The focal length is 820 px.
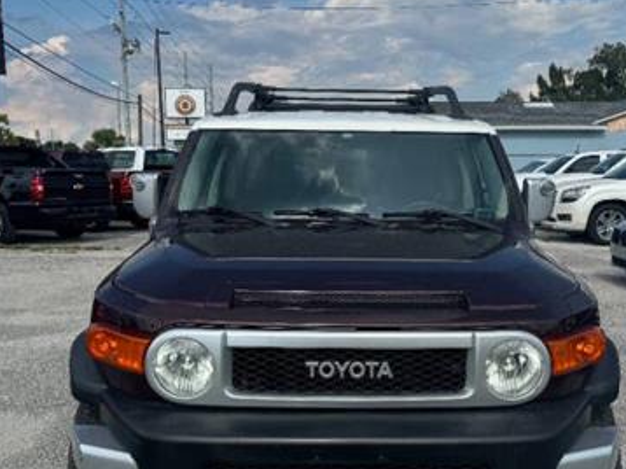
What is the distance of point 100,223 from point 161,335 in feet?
47.1

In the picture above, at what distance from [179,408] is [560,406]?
1254 millimetres

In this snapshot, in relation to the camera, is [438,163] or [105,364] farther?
[438,163]

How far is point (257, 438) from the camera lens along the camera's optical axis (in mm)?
2514

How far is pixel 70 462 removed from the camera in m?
3.00

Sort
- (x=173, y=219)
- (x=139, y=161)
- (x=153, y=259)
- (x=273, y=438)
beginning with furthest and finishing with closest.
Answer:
(x=139, y=161) > (x=173, y=219) > (x=153, y=259) > (x=273, y=438)

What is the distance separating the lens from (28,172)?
49.7 ft

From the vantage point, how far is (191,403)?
103 inches

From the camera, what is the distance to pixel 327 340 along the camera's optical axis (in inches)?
101

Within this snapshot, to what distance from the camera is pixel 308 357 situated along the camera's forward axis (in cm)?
259

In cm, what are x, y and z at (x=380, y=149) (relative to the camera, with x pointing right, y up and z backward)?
(33, 41, -401)

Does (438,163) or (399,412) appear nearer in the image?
(399,412)

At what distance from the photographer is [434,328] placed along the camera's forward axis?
257 centimetres

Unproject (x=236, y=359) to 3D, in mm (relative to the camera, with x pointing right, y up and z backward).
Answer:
(-242, -399, -2592)

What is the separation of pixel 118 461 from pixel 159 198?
1.85 m

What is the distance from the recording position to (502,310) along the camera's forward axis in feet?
8.57

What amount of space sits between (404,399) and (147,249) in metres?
1.40

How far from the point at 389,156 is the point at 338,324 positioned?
5.28ft

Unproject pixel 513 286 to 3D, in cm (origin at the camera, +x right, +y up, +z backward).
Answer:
(68, -17, -273)

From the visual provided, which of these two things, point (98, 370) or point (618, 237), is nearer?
point (98, 370)

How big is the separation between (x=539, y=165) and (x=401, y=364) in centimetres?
2349

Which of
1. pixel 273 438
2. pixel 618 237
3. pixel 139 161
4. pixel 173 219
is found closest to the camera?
pixel 273 438

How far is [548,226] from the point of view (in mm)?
16710
